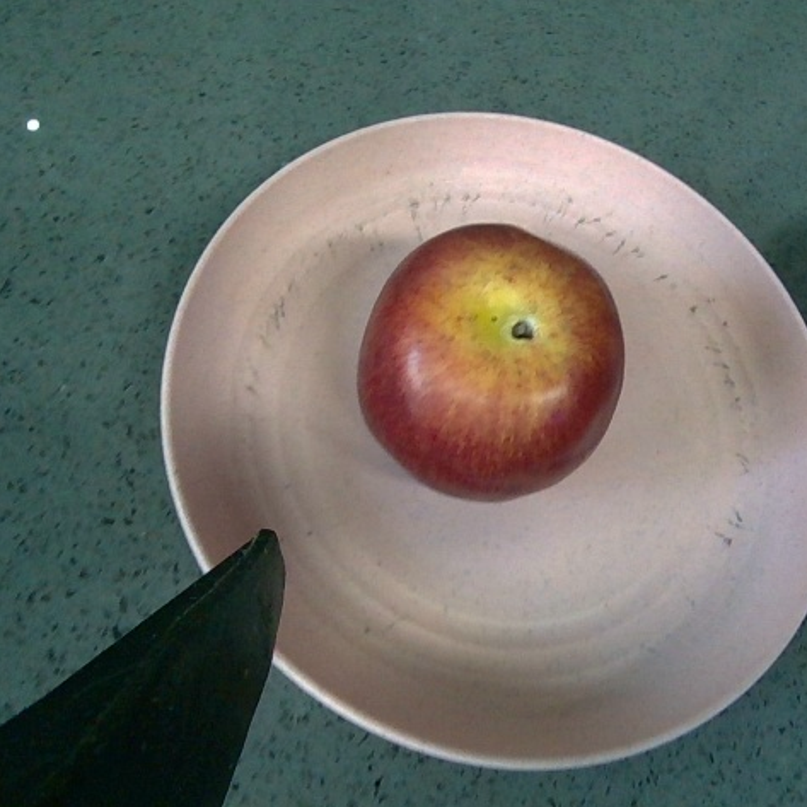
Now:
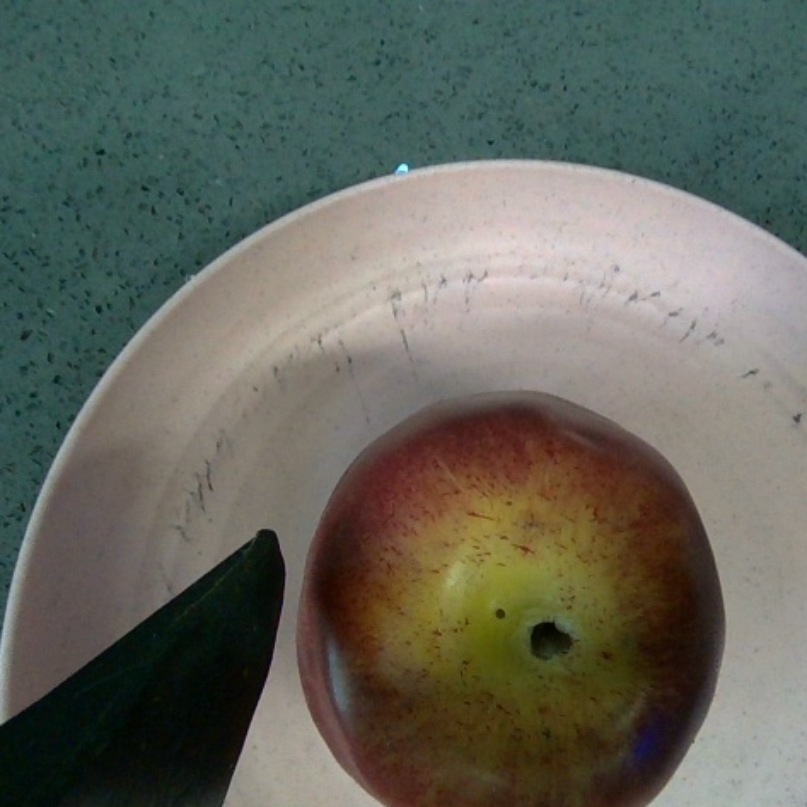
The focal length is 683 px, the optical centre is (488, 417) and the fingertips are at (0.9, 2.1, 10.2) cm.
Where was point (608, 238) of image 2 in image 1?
[564, 177]
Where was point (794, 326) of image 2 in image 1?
[691, 244]
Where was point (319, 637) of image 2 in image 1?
[385, 334]
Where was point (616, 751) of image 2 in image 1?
[557, 385]
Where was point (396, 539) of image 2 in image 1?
[437, 270]
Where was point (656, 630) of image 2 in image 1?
[581, 325]
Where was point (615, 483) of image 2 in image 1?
[561, 256]
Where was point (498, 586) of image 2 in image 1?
[494, 299]
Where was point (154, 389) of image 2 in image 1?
[251, 240]
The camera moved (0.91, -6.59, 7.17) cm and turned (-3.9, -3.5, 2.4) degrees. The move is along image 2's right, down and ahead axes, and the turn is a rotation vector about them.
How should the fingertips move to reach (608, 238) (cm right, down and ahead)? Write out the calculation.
Same point in image 1: (564, 177)
Lens distortion: small
Corrected for the turn = (564, 177) rotated by (3.9, 3.5, -2.4) degrees = (598, 117)
Shift in y = 117 - 238 = -121 px
Pixels from centre = 117 - 417 = -300 px
Depth = (focal length * move down - pixels from centre * move ahead) / shift = (683 * (-6.59) - (-300) * 7.17) / (-121) = (-4500.97 - (-2151)) / (-121) = -2349.97 / (-121) = 19.4 cm
Right of the camera = (x - centre x) * depth / focal length = (608 - 488) * 19.4 / 683 = 3.4 cm
Down from the camera = (y - centre y) * depth / focal length = (238 - 417) * 19.4 / 683 = -5.1 cm
Offset = (right, down, depth) - fingertips = (3.4, -5.1, 19.4) - (0.9, 2.1, 10.2) = (2.5, -7.2, 9.2) cm
Is that point where the fingertips would close? no
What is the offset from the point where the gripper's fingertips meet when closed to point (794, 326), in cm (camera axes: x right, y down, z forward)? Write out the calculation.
Same point in image 1: (691, 244)
Lens distortion: small
Corrected for the turn = (691, 244) rotated by (3.9, 3.5, -2.4) degrees = (733, 180)
Shift in y = 180 - 326 = -146 px
Pixels from centre = 180 - 417 = -237 px
Depth = (focal length * move down - pixels from centre * move ahead) / shift = (683 * (-6.59) - (-237) * 7.17) / (-146) = (-4500.97 - (-1699.29)) / (-146) = -2801.68 / (-146) = 19.2 cm
Right of the camera = (x - centre x) * depth / focal length = (794 - 488) * 19.2 / 683 = 8.6 cm
Down from the camera = (y - centre y) * depth / focal length = (326 - 417) * 19.2 / 683 = -2.6 cm
Offset = (right, down, depth) - fingertips = (8.6, -2.6, 19.2) - (0.9, 2.1, 10.2) = (7.7, -4.7, 9.0) cm
Is that point where the fingertips would close? no
